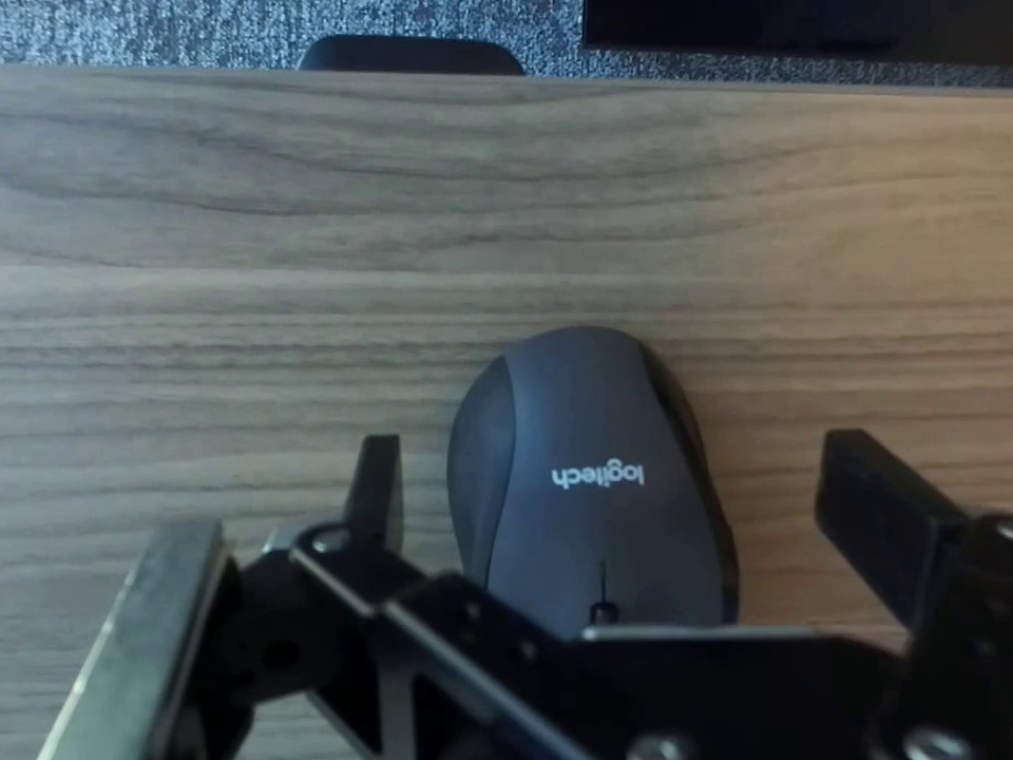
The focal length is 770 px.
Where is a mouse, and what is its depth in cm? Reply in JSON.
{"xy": [592, 433], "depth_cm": 17.8}
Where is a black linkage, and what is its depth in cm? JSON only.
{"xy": [707, 686], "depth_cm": 8.7}
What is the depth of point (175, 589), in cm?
10.1
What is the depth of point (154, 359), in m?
0.204
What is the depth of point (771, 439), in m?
0.212
